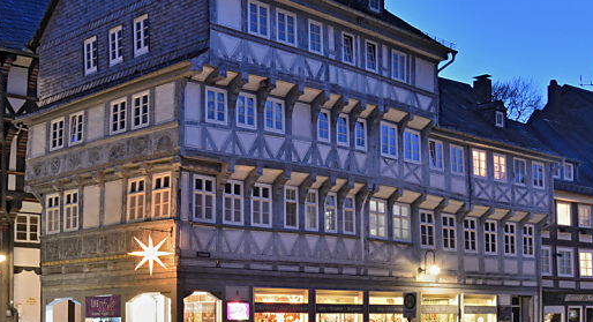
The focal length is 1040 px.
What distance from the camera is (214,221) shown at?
24.8 metres

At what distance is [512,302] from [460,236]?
495 cm

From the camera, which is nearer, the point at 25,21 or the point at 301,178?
the point at 301,178

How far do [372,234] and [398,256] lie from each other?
153 centimetres

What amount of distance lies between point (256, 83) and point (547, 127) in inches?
1159

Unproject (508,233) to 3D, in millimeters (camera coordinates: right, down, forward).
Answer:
(7427, 2564, 37183)

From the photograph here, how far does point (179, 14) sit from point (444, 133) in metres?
11.3

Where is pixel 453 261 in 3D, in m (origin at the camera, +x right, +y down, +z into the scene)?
(5.07, 3.25, 33.98)

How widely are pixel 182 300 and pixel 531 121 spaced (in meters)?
32.7

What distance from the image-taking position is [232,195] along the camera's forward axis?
83.8 feet

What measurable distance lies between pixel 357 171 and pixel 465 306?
802 cm

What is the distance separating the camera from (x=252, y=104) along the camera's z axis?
25979 millimetres

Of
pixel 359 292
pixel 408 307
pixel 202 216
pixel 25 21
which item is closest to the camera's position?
pixel 408 307

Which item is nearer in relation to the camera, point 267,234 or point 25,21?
point 267,234

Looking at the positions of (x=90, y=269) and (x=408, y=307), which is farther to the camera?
(x=90, y=269)

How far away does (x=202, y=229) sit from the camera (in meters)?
24.5

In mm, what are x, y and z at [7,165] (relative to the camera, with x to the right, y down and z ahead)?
(-9109, 141, 32146)

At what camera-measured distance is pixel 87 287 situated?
87.2 feet

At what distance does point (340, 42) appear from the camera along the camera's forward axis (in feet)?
94.1

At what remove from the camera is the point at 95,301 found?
26.0 meters

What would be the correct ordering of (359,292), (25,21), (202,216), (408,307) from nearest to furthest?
(408,307)
(202,216)
(359,292)
(25,21)

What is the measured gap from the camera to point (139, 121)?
25338mm

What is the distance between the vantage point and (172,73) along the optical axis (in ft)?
79.4
